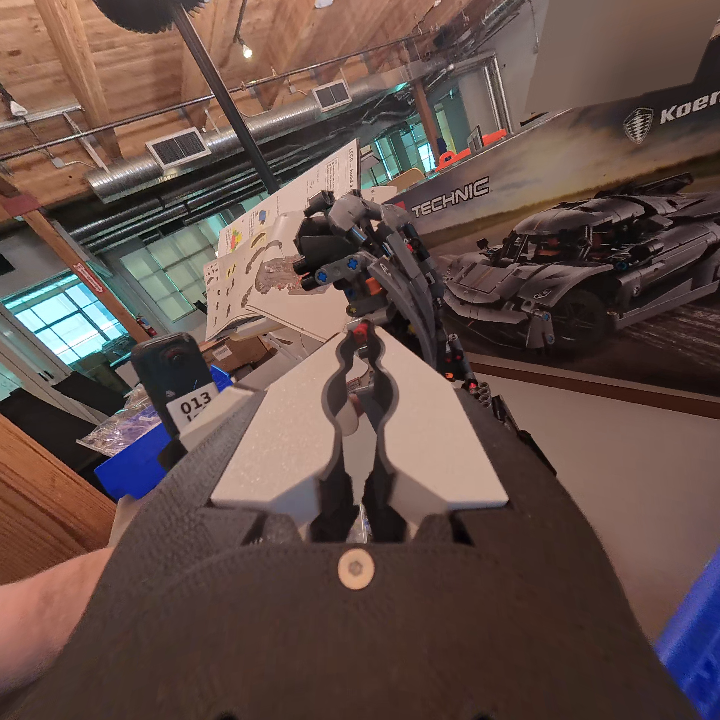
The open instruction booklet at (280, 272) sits 0.5 m from the camera.
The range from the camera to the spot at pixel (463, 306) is 0.4 m.
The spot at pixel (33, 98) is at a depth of 3.1 m.
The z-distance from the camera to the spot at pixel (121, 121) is 3.2 m.
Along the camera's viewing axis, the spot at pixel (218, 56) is 3.8 m out.
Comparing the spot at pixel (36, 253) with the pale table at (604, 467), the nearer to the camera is the pale table at (604, 467).
